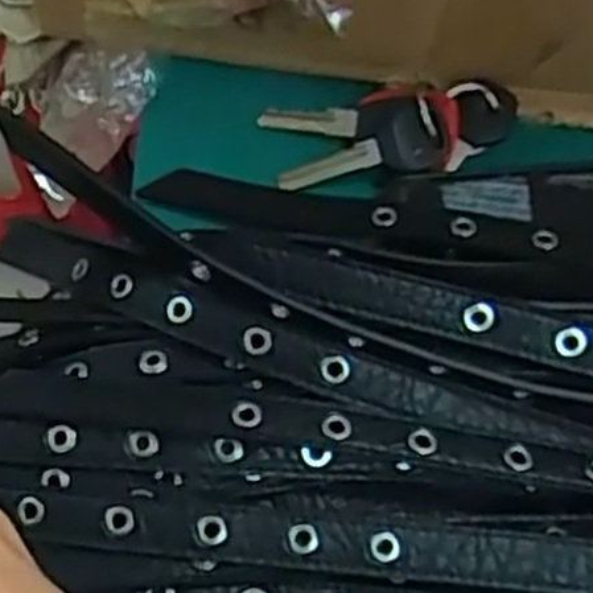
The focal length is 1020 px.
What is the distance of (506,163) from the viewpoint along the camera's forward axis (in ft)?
1.393

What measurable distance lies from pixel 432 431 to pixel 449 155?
0.405 ft

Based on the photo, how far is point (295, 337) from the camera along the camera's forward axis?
1.157 feet

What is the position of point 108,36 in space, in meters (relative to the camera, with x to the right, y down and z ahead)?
(-0.080, -0.110, 0.434)

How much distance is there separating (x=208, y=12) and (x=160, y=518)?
19.7 cm

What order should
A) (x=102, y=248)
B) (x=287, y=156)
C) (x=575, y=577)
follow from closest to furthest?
(x=575, y=577) → (x=102, y=248) → (x=287, y=156)

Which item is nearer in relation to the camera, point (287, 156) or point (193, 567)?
point (193, 567)

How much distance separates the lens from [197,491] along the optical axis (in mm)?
358

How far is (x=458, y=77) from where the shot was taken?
42.8 centimetres

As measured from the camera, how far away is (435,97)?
0.411m

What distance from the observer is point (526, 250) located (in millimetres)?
382

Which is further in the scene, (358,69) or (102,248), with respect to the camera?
(358,69)

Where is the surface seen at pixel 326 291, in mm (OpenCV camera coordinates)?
(11, -2, 360)

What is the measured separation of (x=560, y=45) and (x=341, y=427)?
0.178 meters

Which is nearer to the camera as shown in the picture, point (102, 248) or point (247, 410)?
point (247, 410)

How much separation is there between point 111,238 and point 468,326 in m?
0.132

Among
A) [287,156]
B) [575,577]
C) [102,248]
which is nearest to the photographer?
[575,577]

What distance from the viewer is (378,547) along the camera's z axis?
33.6cm

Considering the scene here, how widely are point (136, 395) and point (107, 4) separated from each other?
0.163 meters

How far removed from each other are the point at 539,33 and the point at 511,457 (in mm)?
167

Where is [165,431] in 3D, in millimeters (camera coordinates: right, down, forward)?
(-45, 47, 350)

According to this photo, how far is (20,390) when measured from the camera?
0.365m

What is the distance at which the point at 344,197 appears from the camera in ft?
1.353
